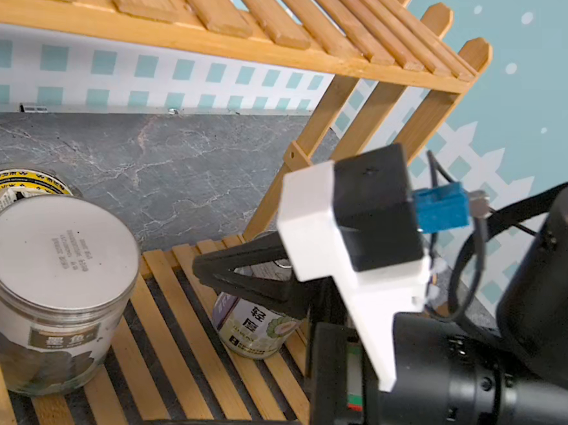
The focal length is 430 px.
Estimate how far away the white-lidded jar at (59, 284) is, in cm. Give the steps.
Physical size: about 12.2 cm
Edge pixels: (55, 392), (63, 196)
Size in pixels = sqrt((63 - 55)^2 + (392 - 196)^2) = 196 px
Depth = focal length * physical size / size in pixels = 430 * 12.2 / 196 = 26.8 cm
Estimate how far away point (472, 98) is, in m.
0.71
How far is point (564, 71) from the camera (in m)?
0.61
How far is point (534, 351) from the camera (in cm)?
18.1
